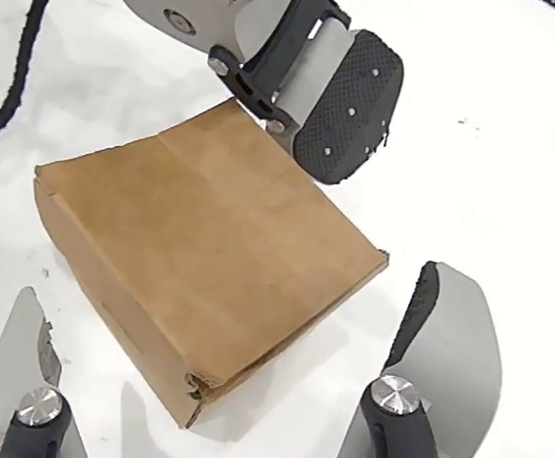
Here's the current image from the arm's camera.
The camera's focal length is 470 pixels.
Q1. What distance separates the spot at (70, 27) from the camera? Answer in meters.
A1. 0.276 meters

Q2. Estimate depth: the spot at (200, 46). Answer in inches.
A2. 6.6 inches

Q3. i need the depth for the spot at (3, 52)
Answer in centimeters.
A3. 26.1 centimeters

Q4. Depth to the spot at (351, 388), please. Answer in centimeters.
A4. 21.4 centimeters

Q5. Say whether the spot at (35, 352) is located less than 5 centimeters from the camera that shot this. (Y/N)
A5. N

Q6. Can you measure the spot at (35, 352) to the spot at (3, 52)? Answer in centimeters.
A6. 23.4 centimeters

